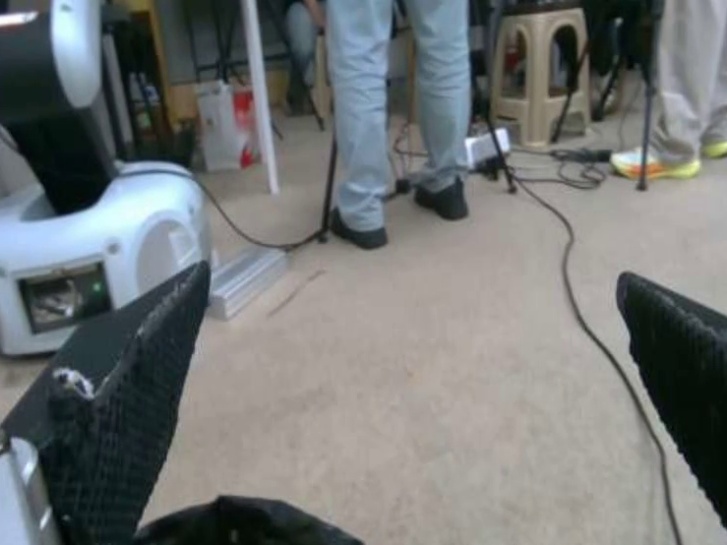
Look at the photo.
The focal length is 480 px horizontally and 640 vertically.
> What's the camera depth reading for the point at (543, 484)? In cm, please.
About 60.6 cm
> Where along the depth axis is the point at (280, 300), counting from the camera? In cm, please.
About 107.0 cm
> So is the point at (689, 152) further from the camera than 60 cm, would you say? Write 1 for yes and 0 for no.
1
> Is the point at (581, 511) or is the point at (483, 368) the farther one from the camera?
The point at (483, 368)
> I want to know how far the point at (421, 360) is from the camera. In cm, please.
About 84.7 cm
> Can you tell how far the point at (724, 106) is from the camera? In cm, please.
About 151.7 cm
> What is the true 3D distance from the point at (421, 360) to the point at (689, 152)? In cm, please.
About 109.7 cm
